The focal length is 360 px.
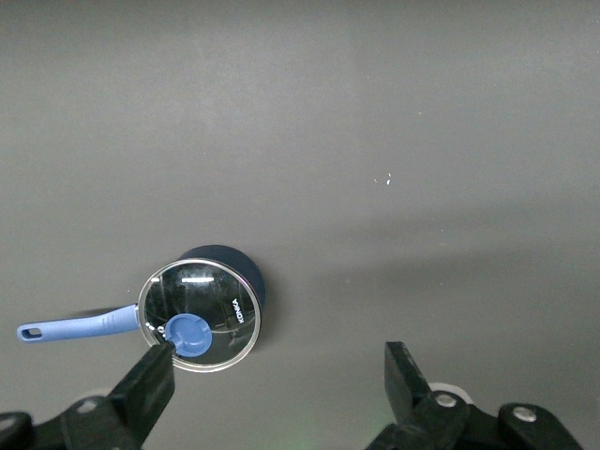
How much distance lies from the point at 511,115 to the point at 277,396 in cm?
57.1

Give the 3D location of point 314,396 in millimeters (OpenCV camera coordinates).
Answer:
(20, 286, 619)

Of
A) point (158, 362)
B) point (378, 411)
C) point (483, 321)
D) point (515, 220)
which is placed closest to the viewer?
point (158, 362)

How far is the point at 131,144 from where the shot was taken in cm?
53.2

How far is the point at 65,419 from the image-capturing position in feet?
0.327

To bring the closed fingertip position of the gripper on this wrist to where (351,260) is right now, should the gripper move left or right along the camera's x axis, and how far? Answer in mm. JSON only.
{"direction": "right", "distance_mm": 85}

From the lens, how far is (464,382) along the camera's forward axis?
23.75 inches

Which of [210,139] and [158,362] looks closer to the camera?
[158,362]

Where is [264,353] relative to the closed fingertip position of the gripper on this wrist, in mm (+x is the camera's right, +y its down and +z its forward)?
(-53, 146, 440)

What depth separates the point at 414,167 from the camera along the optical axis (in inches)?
20.74

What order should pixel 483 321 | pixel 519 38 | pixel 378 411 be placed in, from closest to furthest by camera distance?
pixel 519 38
pixel 483 321
pixel 378 411

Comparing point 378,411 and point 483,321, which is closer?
point 483,321

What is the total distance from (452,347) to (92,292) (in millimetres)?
594

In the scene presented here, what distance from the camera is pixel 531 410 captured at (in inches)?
3.76

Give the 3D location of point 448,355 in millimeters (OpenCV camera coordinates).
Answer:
(239, 208, 593)

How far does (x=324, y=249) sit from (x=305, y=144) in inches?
6.32

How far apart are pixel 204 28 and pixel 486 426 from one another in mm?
544

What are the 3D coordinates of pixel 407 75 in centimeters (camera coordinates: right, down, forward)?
(14.4, -21.1, 49.7)

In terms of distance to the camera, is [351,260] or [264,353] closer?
[351,260]

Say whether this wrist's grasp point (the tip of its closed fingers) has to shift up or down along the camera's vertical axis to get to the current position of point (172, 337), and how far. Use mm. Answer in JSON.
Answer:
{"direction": "down", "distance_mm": 82}

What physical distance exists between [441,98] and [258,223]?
316mm

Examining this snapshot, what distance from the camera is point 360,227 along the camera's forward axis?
551 millimetres

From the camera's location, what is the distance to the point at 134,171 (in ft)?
1.774

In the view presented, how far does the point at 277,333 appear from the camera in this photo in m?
0.594

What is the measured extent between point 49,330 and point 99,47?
1.359 ft

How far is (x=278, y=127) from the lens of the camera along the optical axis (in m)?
0.520

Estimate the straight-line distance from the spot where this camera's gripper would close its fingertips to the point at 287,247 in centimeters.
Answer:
39.8
